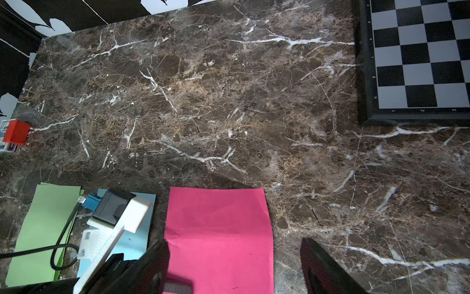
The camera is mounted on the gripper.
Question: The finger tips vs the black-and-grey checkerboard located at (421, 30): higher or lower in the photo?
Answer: lower

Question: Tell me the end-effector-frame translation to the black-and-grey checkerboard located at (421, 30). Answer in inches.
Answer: 11.1 in to the right, 5.1 in up, 9.3 in forward

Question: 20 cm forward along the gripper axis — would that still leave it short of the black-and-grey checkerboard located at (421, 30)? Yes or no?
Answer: yes

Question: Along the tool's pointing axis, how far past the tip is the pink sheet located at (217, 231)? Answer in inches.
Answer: 4.6 in

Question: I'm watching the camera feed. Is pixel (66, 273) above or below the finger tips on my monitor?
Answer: below

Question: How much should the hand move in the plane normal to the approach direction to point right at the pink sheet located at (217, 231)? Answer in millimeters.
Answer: 24 mm to the left, 133 mm down

